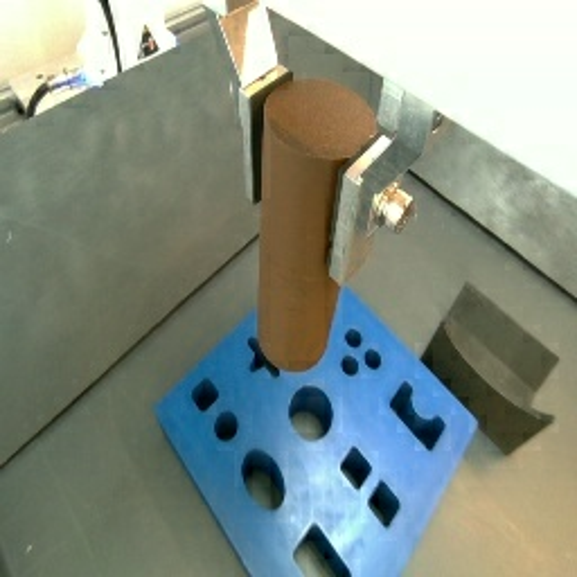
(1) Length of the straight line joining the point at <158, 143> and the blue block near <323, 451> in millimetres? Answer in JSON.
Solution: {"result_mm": 322}
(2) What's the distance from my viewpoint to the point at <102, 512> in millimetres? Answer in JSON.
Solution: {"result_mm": 340}
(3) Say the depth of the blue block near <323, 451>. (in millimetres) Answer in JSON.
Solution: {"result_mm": 329}
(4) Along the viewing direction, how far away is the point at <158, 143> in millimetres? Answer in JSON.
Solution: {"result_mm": 422}
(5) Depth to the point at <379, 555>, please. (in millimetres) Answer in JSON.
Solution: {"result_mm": 292}
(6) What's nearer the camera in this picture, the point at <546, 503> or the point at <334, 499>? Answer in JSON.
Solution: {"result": "point at <334, 499>"}
